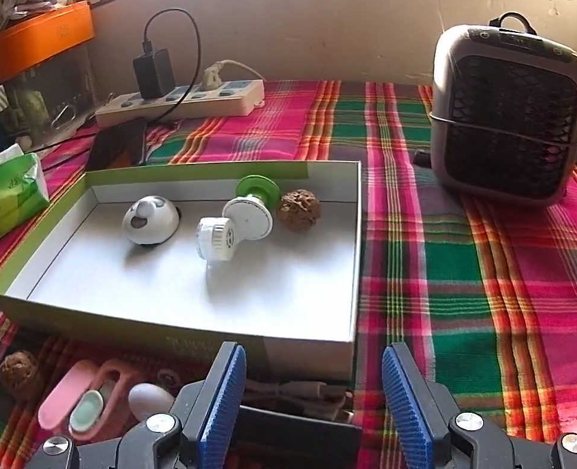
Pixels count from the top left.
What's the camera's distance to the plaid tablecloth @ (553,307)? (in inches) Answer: 7.0 inches
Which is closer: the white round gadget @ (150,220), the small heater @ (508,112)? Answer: The small heater
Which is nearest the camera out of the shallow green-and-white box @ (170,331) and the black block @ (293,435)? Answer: The black block
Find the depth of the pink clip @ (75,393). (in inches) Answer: 5.8 inches
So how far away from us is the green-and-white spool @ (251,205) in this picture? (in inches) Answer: 9.1 inches
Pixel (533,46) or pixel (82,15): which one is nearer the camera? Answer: Pixel (533,46)
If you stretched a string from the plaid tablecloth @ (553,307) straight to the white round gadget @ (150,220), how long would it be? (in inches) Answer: 10.8 inches
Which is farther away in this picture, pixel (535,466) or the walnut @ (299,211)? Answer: The walnut @ (299,211)
